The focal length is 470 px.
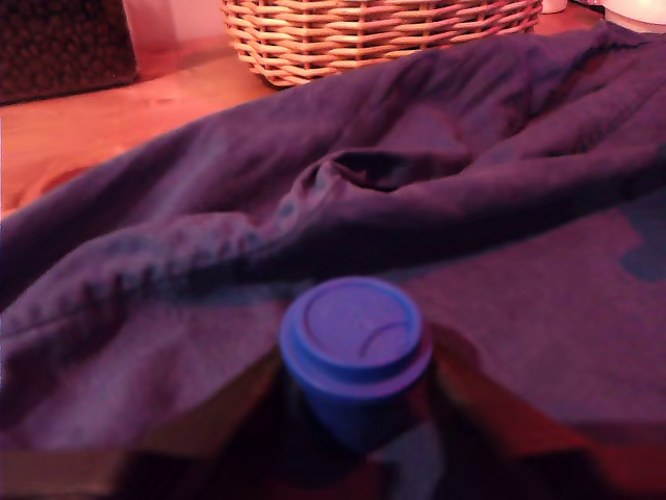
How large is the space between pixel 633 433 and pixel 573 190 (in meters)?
0.10

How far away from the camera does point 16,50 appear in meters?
0.30

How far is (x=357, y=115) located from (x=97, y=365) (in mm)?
156

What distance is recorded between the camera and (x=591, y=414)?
135mm

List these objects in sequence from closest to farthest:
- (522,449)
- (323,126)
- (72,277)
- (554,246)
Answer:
1. (522,449)
2. (72,277)
3. (554,246)
4. (323,126)

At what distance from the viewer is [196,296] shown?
0.16 m

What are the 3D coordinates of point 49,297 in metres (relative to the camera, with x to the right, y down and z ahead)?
(-0.083, 0.013, 0.137)

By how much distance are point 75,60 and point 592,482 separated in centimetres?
36.8

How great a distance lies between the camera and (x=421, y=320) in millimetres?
109

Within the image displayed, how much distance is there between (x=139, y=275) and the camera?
5.83 inches

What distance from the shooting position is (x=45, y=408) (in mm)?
126

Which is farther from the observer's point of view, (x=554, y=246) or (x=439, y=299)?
(x=554, y=246)

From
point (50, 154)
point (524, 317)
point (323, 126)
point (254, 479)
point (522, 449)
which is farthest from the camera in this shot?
point (50, 154)

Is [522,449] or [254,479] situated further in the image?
[254,479]

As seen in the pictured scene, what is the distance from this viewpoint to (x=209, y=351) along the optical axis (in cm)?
14.6

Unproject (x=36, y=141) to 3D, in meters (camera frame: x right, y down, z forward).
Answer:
(-0.174, -0.066, 0.274)

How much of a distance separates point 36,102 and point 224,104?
128mm

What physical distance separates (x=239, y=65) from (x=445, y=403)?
0.34 m

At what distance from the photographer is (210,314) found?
0.16m

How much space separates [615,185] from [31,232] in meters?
0.23

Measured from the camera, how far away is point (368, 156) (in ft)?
0.59

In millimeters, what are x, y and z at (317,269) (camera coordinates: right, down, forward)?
(-6, 5, 166)

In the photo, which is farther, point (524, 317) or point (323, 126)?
point (323, 126)
